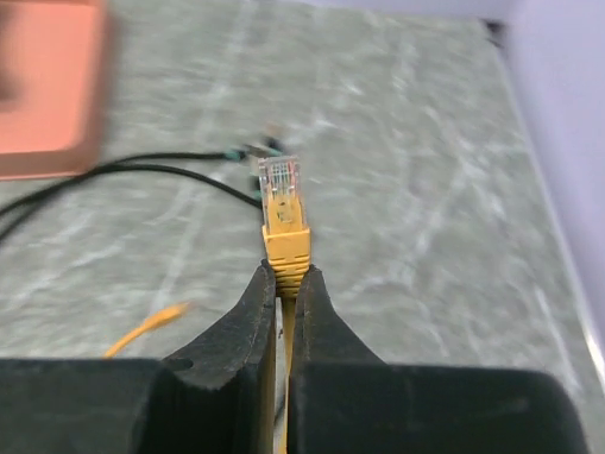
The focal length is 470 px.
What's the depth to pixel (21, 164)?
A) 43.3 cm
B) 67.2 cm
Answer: A
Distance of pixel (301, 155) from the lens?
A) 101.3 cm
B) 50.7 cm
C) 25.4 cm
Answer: B
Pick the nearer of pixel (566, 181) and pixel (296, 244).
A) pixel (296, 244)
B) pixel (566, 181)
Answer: A
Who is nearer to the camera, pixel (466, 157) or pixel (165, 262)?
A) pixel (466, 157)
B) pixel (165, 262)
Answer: B
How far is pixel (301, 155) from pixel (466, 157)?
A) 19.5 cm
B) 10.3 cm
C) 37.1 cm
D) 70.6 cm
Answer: A
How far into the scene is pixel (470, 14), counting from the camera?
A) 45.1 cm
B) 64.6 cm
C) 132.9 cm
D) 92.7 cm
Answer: B
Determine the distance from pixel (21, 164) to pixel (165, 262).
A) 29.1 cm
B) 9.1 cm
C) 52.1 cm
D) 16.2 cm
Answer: D
